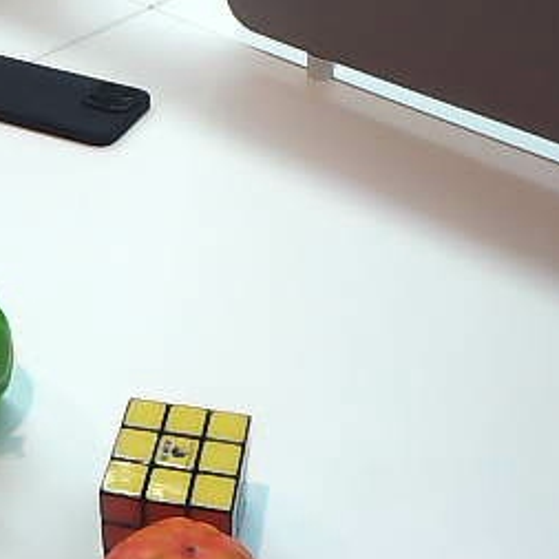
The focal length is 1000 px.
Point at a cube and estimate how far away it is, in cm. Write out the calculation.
Position in the image: (180, 454)
Edge pixels: (104, 472), (242, 486)
Apparent size = sqrt((242 - 104)**2 + (486 - 472)**2) = 139 px
True size ~ 6.0 cm
Distance from the camera = focal length * true size / apparent size = 1000 * 6.0 / 139 = 43.2 cm
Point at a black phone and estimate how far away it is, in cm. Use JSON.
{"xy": [38, 96], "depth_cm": 80.2}
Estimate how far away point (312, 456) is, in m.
0.513
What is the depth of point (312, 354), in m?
0.574
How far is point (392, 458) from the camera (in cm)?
51.1
